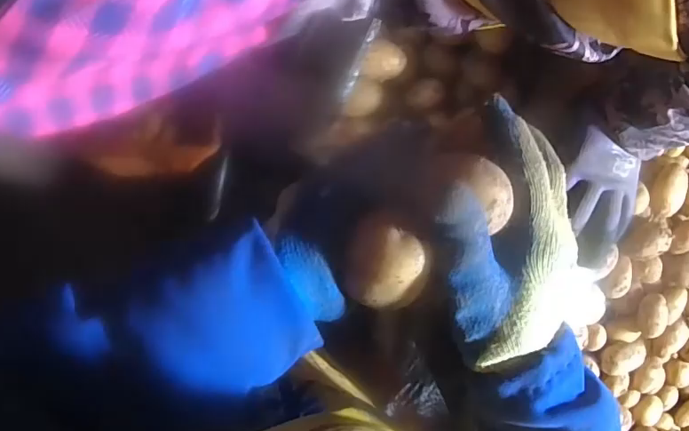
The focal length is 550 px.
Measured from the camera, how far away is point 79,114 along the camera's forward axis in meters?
0.19

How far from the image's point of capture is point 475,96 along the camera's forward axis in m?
0.64

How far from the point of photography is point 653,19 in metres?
0.17

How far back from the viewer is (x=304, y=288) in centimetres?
31.2

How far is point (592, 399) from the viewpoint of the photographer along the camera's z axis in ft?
1.01

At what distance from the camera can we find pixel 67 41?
12.5 centimetres

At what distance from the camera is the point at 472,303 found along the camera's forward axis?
0.28 m
